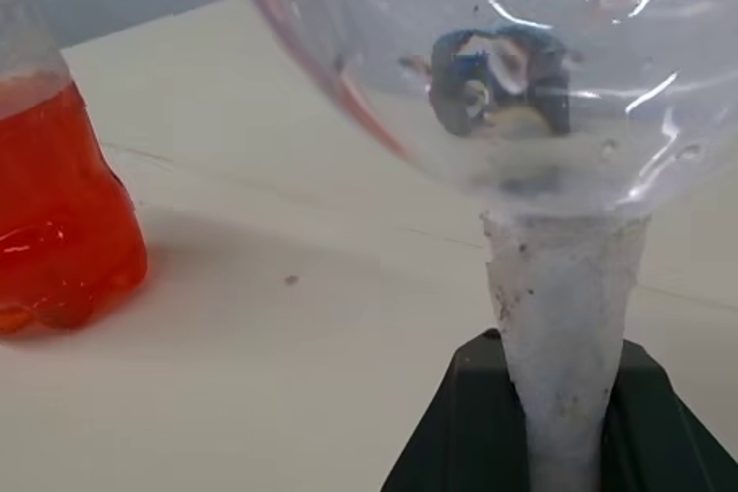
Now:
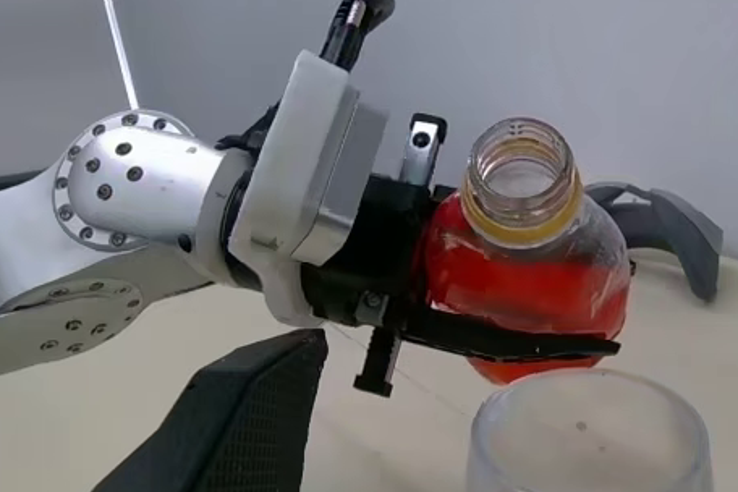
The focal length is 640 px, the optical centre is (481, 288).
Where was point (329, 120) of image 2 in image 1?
out of view
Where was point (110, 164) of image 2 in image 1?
out of view
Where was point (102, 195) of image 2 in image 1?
out of view
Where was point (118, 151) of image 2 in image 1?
out of view
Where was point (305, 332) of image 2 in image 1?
on the gripper
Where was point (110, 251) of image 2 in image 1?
out of view
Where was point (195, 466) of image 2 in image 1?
on the gripper
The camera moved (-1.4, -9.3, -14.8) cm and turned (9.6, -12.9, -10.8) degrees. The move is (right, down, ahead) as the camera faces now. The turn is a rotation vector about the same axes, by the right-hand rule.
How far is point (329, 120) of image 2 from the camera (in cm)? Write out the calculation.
Same point in image 1: out of view, so can't triangulate
Depth by eye ≈ 15.9 cm
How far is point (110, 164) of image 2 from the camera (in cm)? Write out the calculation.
Same point in image 1: out of view, so can't triangulate
Depth by eye ≈ 21.7 cm
